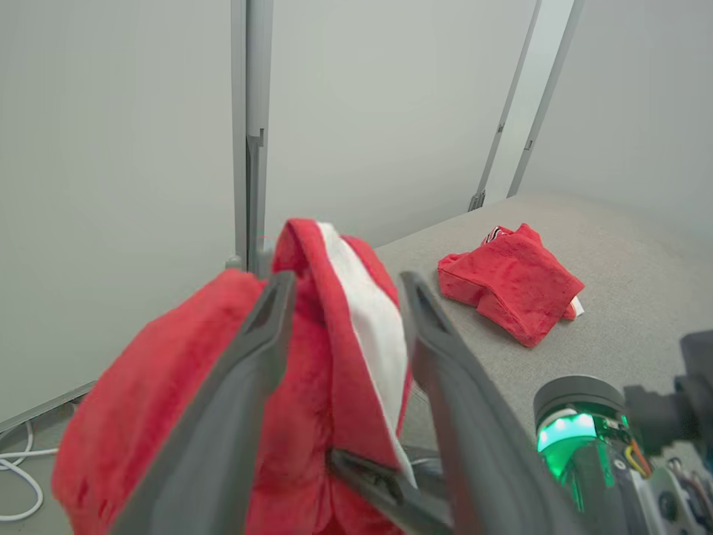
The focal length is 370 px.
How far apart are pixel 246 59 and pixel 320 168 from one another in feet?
0.918

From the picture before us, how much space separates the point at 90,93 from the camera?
466 millimetres

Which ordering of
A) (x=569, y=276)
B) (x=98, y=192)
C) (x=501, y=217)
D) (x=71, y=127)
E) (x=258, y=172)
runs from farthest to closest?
(x=501, y=217)
(x=258, y=172)
(x=98, y=192)
(x=71, y=127)
(x=569, y=276)

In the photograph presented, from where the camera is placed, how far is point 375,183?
3.294ft

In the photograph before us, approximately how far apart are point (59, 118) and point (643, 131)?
55.80 inches

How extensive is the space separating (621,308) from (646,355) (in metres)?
0.098

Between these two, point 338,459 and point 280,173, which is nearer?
point 338,459

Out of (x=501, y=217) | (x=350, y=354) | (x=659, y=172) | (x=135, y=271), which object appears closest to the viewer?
(x=350, y=354)

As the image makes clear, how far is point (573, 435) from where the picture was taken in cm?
14.2

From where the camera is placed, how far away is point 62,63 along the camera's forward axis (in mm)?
430

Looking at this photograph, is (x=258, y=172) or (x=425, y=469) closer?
(x=425, y=469)

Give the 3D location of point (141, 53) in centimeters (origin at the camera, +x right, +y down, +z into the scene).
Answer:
(-29.9, -29.8, 48.6)

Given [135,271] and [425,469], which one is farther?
[135,271]

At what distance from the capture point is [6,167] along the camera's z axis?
1.432 feet

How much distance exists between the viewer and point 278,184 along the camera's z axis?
76.4 cm

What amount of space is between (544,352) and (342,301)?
15.90 inches

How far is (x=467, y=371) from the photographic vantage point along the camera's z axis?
72mm

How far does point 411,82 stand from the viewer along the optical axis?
0.912 metres

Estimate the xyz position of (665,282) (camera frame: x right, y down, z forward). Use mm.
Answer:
(556, 28, 635)

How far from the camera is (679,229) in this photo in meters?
1.059

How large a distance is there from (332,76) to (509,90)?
2.871ft

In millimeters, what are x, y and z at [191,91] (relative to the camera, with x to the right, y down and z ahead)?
(-259, -279, 559)

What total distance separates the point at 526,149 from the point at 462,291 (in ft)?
3.771
